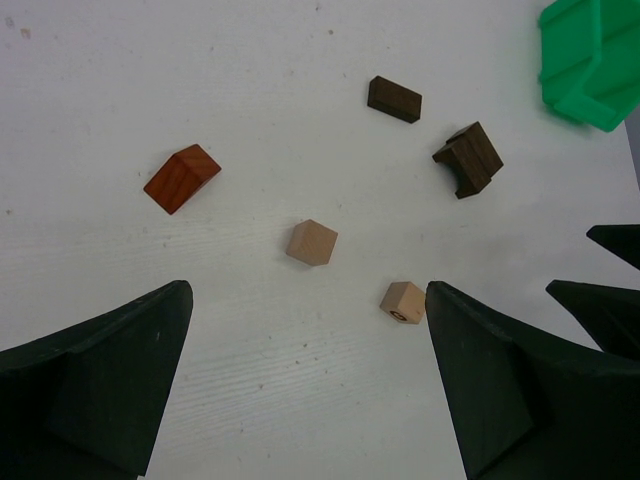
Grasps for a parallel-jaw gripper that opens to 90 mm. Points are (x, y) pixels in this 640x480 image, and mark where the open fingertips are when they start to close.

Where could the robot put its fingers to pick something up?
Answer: [[162, 151], [210, 199]]

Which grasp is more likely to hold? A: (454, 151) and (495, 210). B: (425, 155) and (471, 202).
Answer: B

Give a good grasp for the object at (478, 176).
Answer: [[450, 128], [470, 201]]

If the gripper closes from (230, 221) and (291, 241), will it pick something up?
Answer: No

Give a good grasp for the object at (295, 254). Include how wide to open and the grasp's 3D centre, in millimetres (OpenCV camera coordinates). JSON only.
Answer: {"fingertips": [[282, 269], [334, 227]], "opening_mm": 67, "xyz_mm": [-16, 4, 358]}

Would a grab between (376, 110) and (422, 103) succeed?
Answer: No

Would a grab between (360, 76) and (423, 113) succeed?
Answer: Yes

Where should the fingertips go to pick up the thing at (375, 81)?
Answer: [[357, 94], [423, 119]]

